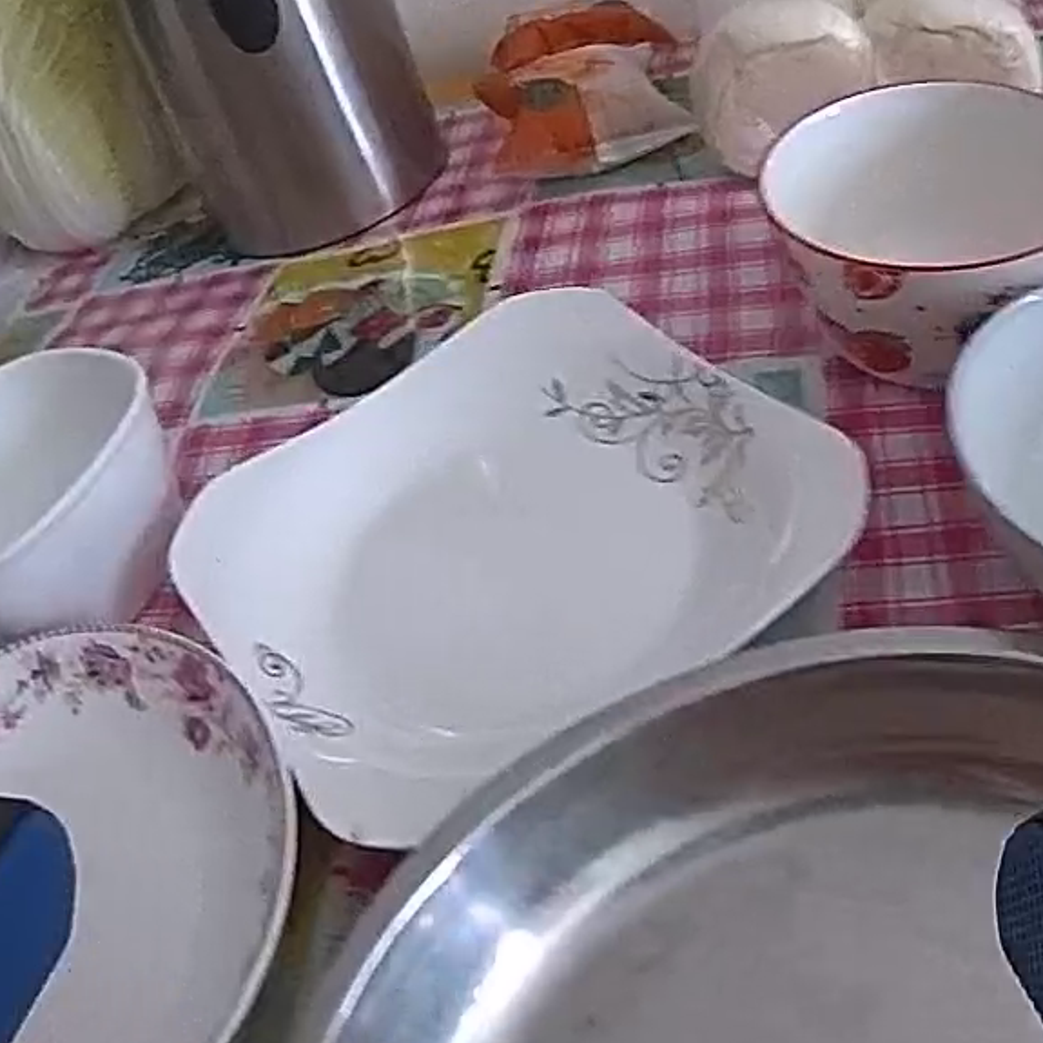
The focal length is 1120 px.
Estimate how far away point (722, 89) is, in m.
0.426
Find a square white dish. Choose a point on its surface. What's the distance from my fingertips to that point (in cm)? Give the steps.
Where the fingertips would meet: at (535, 787), depth ≈ 12.9 cm
Square white dish: at (561, 506), depth ≈ 34.2 cm
Forward = object depth - fingertip depth = 34.2 - 12.9 = 21.3 cm
Right of the fingertips ≈ 1.0 cm
Down from the fingertips ≈ -2.8 cm
Straight-line distance = √(forward² + right² + down²) = √(21.3² + 1.0² + (-2.8)²) = 21.5 cm
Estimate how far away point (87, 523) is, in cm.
32.8
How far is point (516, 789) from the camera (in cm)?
23.8
